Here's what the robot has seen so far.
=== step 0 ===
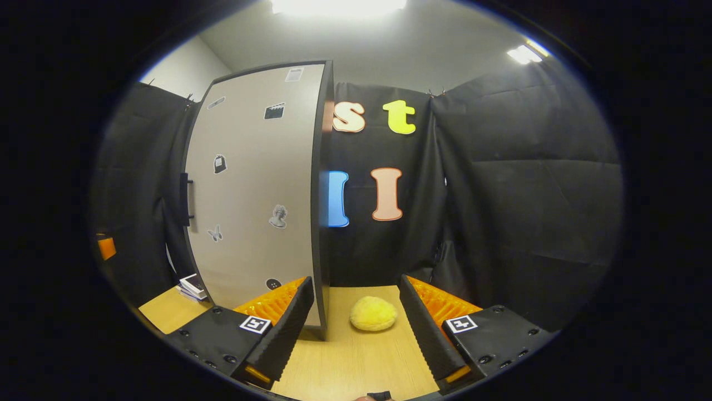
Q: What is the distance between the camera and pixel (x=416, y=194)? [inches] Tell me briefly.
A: Looks like 36.7 in.
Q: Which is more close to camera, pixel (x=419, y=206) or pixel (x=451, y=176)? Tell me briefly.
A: Pixel (x=451, y=176) sits closer.
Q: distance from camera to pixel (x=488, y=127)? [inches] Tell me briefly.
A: I'd estimate 19.8 in.
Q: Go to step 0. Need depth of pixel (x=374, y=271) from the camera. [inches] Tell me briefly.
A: Looks like 40.1 in.
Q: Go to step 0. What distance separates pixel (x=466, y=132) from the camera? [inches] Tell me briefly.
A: Estimated at 23.9 in.
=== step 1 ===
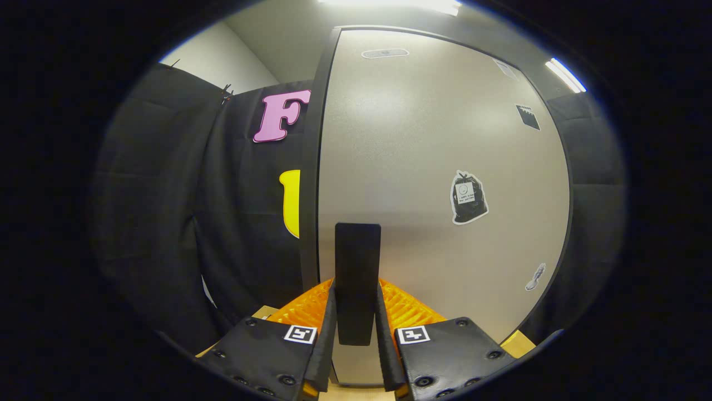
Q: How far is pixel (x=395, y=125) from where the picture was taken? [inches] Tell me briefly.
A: It's 5.9 in away.
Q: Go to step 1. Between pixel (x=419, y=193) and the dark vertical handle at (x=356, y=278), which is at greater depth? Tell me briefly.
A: Pixel (x=419, y=193) lies farther out.
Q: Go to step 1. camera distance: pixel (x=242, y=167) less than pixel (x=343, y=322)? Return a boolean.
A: False
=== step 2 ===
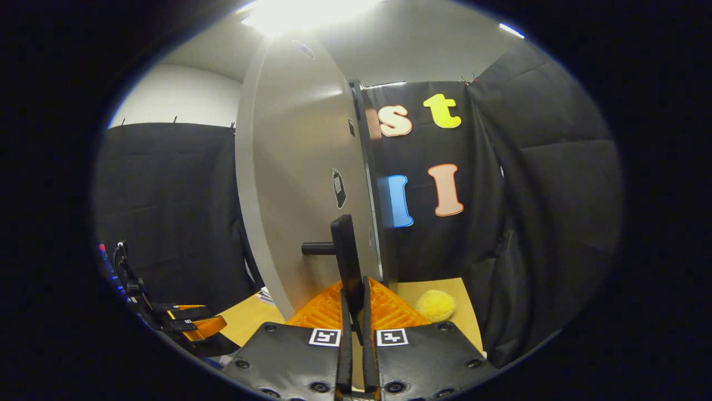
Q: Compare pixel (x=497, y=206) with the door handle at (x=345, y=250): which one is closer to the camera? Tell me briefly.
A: That would be the door handle at (x=345, y=250).
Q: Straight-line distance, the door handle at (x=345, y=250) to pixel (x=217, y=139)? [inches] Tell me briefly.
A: They're about 42.3 in apart.
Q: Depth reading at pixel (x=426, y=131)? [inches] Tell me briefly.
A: 34.0 in, roughly.
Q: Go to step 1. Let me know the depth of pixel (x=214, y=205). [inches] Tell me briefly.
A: I'd estimate 19.6 in.
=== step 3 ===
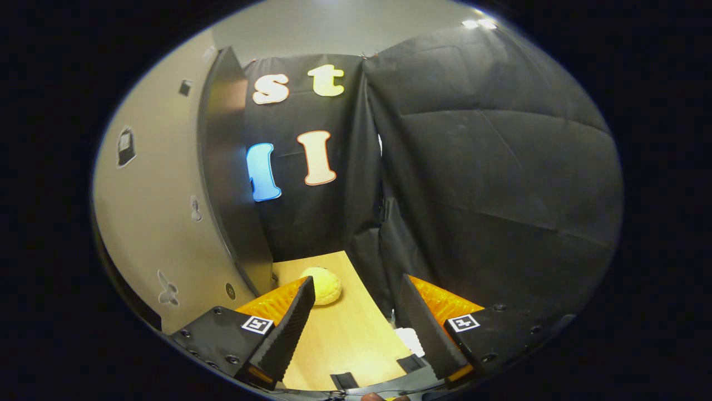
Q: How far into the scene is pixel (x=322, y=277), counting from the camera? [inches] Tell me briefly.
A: About 22.4 in from the camera.
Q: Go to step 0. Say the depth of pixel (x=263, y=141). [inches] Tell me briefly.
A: 12.7 in, roughly.
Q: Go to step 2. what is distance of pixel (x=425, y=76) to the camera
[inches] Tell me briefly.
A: Pixel (x=425, y=76) sits about 34.6 in away.
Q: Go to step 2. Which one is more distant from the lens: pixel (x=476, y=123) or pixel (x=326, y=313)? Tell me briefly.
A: Pixel (x=476, y=123), by depth.
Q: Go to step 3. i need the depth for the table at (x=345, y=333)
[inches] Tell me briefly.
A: Roughly 15.6 in.
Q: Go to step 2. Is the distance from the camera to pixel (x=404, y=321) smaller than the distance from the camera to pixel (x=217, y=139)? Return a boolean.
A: True
